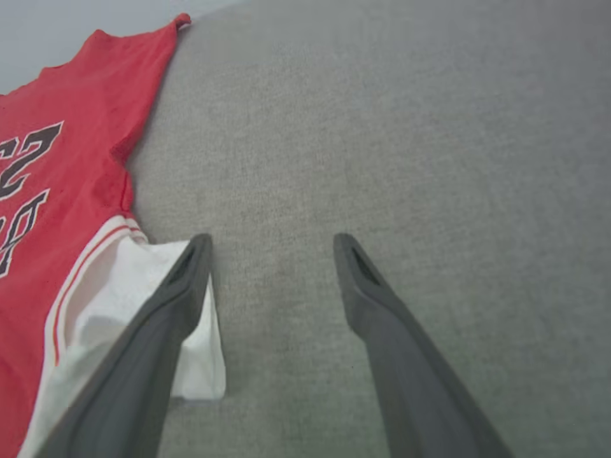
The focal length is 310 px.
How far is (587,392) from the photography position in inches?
4.31

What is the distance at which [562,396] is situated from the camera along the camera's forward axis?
11.0cm

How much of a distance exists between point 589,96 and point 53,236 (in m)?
0.310

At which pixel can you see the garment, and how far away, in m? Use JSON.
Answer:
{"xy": [11, 209], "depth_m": 0.202}

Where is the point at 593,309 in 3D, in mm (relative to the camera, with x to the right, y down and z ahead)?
(104, 29, 119)

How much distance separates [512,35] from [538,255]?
0.495 ft

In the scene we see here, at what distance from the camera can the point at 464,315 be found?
126 millimetres

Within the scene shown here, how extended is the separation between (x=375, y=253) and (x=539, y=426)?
8.1 cm

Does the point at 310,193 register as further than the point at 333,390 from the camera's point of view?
Yes

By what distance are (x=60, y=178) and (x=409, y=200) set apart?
23.2 centimetres

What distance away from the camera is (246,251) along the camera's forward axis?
15.3cm

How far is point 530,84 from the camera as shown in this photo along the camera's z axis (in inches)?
6.91

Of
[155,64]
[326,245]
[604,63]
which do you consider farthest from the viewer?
[155,64]

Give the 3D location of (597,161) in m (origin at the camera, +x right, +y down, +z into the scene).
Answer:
(0.129, -0.030, 0.146)

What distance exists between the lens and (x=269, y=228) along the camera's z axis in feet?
0.514

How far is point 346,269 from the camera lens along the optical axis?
9.3 cm

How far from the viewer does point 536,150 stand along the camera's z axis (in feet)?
0.506

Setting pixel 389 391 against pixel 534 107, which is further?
pixel 534 107
